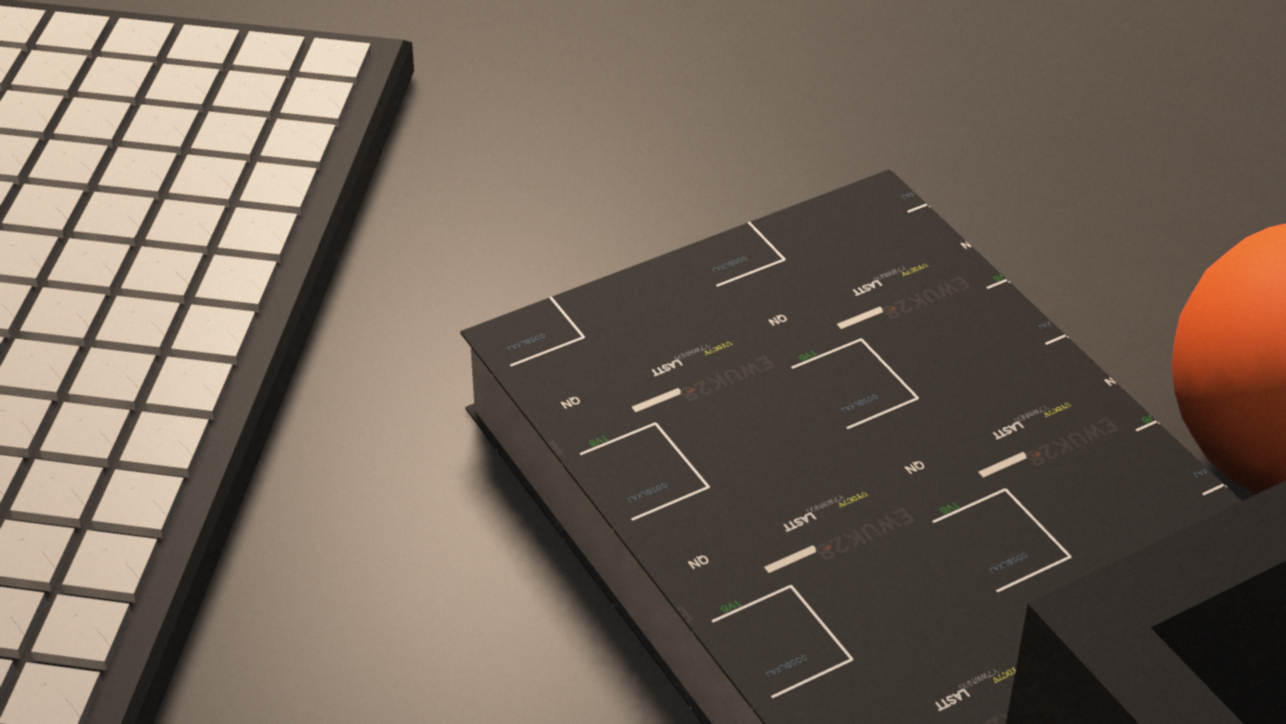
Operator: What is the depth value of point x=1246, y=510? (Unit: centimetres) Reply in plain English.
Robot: I'd say 30.4 centimeters.
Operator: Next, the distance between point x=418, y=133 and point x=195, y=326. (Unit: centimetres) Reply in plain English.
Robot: approx 11.0 centimeters
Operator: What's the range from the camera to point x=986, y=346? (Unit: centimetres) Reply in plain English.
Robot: Depth: 53.9 centimeters.
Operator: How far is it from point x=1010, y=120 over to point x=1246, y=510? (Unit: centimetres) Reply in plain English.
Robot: It's about 35.4 centimeters.
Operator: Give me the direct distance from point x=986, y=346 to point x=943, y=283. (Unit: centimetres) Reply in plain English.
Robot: About 2.4 centimeters apart.
